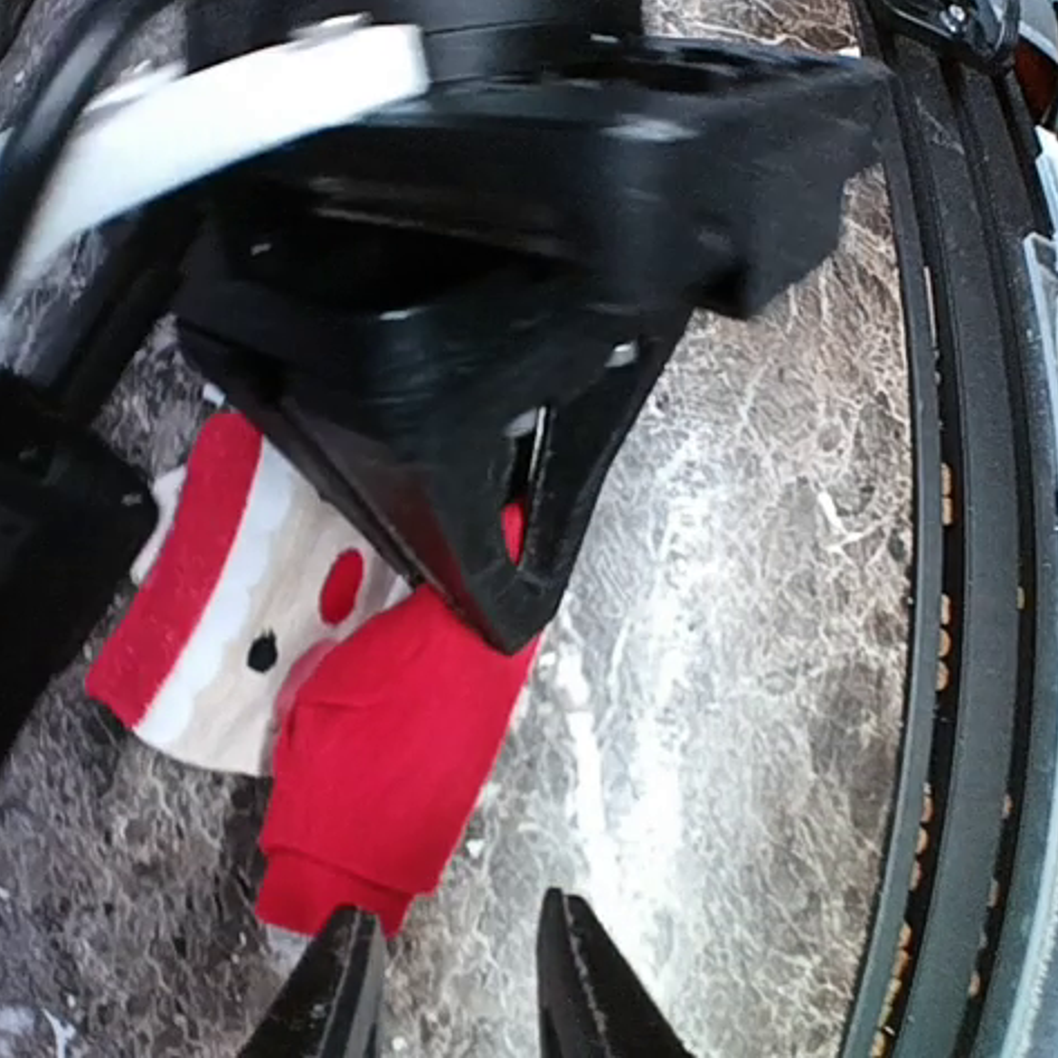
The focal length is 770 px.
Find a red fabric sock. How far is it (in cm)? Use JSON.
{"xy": [388, 743], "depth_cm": 12.5}
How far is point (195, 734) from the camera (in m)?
0.146
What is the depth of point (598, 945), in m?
0.078
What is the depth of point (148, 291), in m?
0.071
